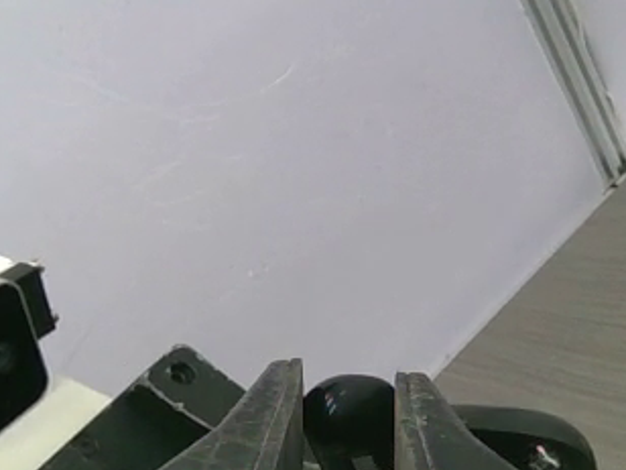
Let me check the distance from the spot at (194,206) to the spot at (165,159). Measure in cm. Tell me briefly.
My estimate is 4.6 cm.
Let me check the distance from the spot at (399,13) to the spot at (90,263). Measure in cm. Tell me briefly.
My estimate is 38.0 cm.
Let me check the distance from the spot at (110,123) to the spot at (320,407). Measure in cm. Tell me briefly.
My estimate is 55.1 cm.
